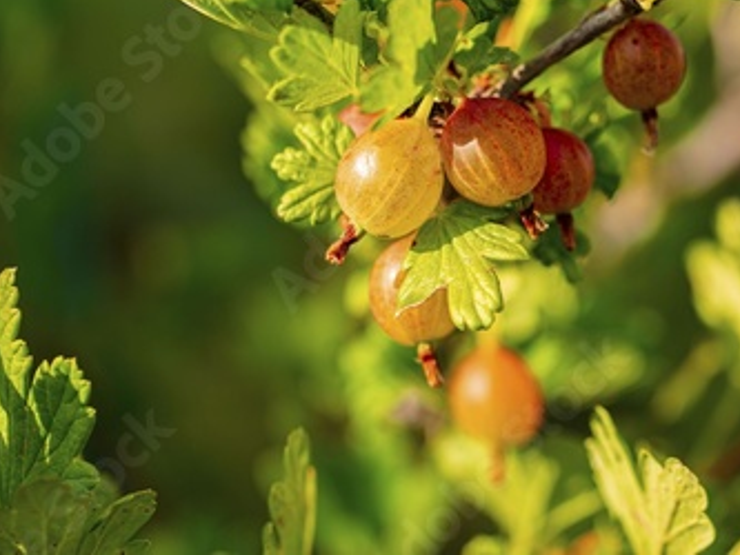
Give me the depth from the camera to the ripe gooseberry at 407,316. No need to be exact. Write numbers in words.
two hundred fifty-nine millimetres
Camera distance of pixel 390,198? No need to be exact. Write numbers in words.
two hundred forty-five millimetres
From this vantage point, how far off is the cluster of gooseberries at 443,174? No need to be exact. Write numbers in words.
two hundred fifty-four millimetres
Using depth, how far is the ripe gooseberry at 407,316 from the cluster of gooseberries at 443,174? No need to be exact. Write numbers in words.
twenty-one millimetres
